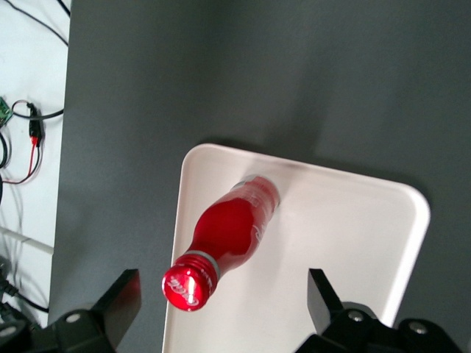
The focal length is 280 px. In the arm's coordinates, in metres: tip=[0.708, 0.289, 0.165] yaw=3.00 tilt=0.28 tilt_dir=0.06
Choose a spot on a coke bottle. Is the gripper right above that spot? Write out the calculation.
Coke bottle: at (234, 230)
Going straight down, the gripper lands at: (247, 234)
Error right in the image: about -0.009 m
Error up in the image: about 0.005 m
Image right, in the arm's axes = (cos(yaw), sin(yaw)) = (cos(3.00), sin(3.00)) = (-0.990, 0.141)
Image up, in the arm's axes = (-sin(yaw), cos(yaw)) = (-0.141, -0.990)
Move = error right * image right + error up * image up = -0.009 * (-0.990, 0.141) + 0.005 * (-0.141, -0.990) = (0.008, -0.006) m
Target = tip + move = (0.708, 0.289) + (0.008, -0.006) = (0.716, 0.283) m
Length of the move = sqrt(0.008^2 + (-0.006)^2) = 0.010 m
Lined up (within 0.02 m)? 0.010 < 0.02, so yes
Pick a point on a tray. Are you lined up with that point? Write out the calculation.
Tray: at (338, 243)
Going straight down, the gripper lands at: (247, 234)
Error right in the image: about 0.072 m
Error up in the image: about -0.051 m
Image right, in the arm's axes = (cos(yaw), sin(yaw)) = (cos(3.00), sin(3.00)) = (-0.990, 0.141)
Image up, in the arm's axes = (-sin(yaw), cos(yaw)) = (-0.141, -0.990)
Move = error right * image right + error up * image up = 0.072 * (-0.990, 0.141) + (-0.051) * (-0.141, -0.990) = (-0.064, 0.061) m
Target = tip + move = (0.708, 0.289) + (-0.064, 0.061) = (0.644, 0.350) m
Length of the move = sqrt((-0.064)^2 + 0.061^2) = 0.088 m
Lined up (within 0.02 m)? 0.088 >= 0.02, so no
